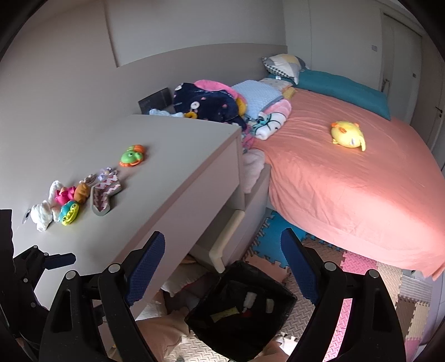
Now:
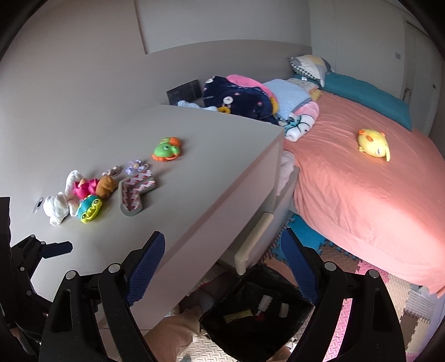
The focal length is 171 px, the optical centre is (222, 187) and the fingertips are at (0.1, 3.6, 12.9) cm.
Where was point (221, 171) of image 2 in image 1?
[176, 171]
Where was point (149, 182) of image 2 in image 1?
[116, 186]
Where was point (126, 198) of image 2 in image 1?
[97, 201]
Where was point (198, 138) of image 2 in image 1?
[160, 144]
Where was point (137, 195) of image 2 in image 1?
[106, 197]
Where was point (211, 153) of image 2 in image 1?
[169, 156]
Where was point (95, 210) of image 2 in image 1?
[73, 213]
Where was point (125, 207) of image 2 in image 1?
[96, 208]
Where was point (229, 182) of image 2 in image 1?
[181, 181]
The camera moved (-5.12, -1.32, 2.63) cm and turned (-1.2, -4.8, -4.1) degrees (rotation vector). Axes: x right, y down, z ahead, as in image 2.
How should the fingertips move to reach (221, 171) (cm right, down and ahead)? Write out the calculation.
In image 1: (176, 171)
Lens distortion: small
With the camera's turn undone = (176, 171) rotated by (1.2, 4.8, 4.1) degrees = (192, 165)
Parallax in x = 192 − 221 = -29 px
Pixels from centre = 192 − 222 = -30 px
Depth = (focal length × move right − pixels from centre × move ahead) ÷ parallax = (171 × (-5.12) − (-30) × 2.63) ÷ (-29) = (-875.52 − (-78.9)) ÷ (-29) = -796.62 ÷ (-29) = 27.5 cm
Right of the camera = (x − centre x) × depth ÷ focal length = (221 − 222) × 27.5 ÷ 171 = -0.2 cm
Down from the camera = (y − centre y) × depth ÷ focal length = (171 − 187) × 27.5 ÷ 171 = -2.6 cm
From the fingertips = (right, down, depth) − fingertips = (-0.2, -2.6, 27.5) − (0.1, 3.6, 12.9) = (-0.3, -6.2, 14.6) cm
Would closing now pinch that exact spot? no
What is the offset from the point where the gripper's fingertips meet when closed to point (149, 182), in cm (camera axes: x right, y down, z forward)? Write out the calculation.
In image 1: (116, 186)
Lens distortion: too large to triangulate
Depth by eye ≈ 25.4 cm
Right of the camera ≈ -11.5 cm
Down from the camera ≈ -0.8 cm
From the fingertips = (right, down, depth) − fingertips = (-11.5, -0.8, 25.4) − (0.1, 3.6, 12.9) = (-11.6, -4.4, 12.5) cm
Would closing now pinch that exact spot? no
